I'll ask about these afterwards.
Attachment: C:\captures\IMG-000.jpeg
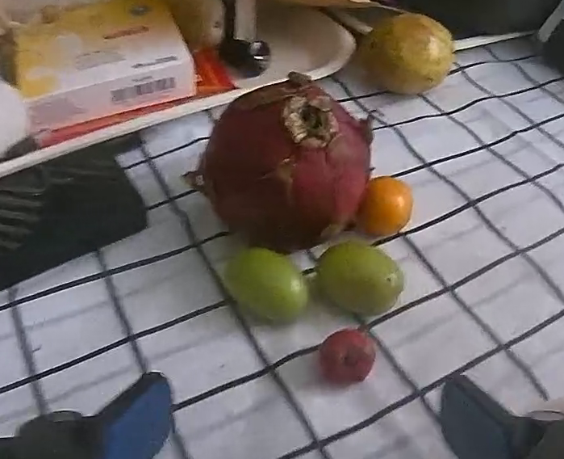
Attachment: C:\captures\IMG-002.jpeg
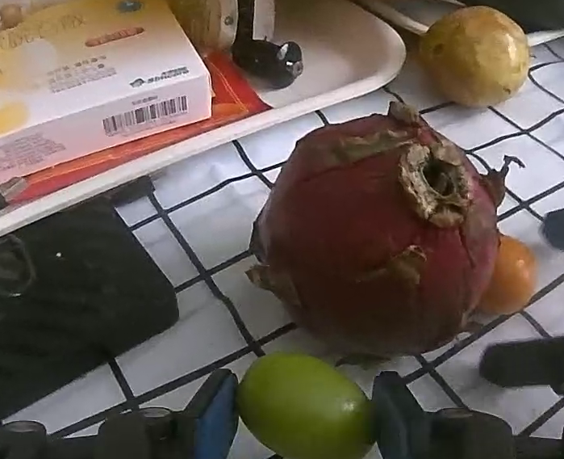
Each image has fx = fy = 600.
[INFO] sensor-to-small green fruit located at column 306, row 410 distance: 13.7 centimetres
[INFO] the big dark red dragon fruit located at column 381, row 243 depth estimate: 16.0 centimetres
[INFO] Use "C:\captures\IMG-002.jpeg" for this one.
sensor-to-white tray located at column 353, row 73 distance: 31.7 centimetres
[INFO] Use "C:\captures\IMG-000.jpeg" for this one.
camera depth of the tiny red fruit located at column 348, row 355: 23.0 centimetres
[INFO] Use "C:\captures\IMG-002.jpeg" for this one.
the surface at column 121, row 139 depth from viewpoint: 26.8 centimetres
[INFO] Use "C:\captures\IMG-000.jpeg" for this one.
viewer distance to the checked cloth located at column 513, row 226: 30.1 centimetres
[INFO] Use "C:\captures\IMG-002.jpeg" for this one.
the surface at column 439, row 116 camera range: 30.2 centimetres
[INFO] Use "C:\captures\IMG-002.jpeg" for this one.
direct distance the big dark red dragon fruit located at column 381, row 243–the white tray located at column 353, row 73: 18.0 centimetres
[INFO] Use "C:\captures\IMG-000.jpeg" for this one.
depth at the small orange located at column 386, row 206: 28.4 centimetres
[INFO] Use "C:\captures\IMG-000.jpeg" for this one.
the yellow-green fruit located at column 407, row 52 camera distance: 36.0 centimetres
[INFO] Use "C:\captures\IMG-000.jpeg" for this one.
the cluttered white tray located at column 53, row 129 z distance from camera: 34.0 centimetres
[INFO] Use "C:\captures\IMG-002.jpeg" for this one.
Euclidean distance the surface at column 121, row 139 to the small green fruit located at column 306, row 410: 17.5 centimetres
